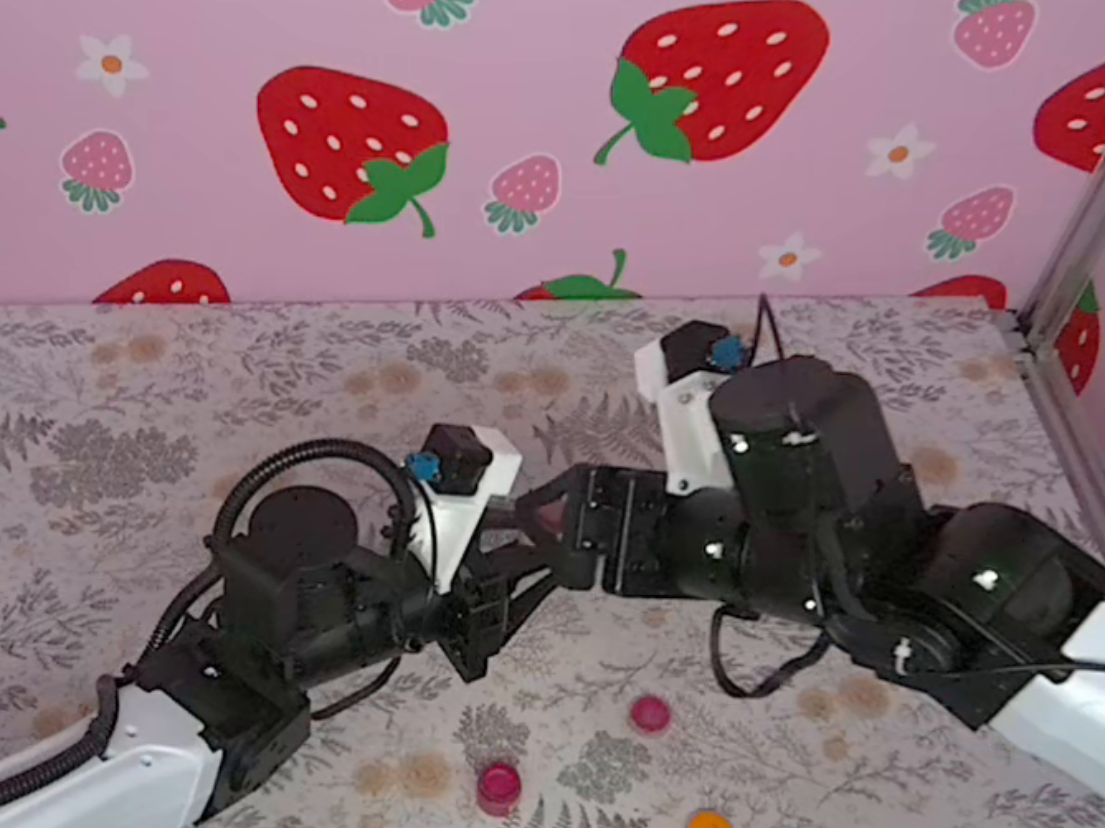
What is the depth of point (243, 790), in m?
0.626
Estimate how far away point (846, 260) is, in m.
1.233
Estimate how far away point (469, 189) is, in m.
1.158
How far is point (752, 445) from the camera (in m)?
0.525
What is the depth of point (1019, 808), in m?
0.913
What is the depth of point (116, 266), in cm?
121.9
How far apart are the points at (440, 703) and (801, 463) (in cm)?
51.2
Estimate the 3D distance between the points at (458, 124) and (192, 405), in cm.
36.7
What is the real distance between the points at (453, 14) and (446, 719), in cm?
58.7
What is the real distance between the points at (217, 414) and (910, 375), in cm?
68.6
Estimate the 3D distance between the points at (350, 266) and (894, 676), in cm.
81.5
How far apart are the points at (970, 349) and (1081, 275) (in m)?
0.126
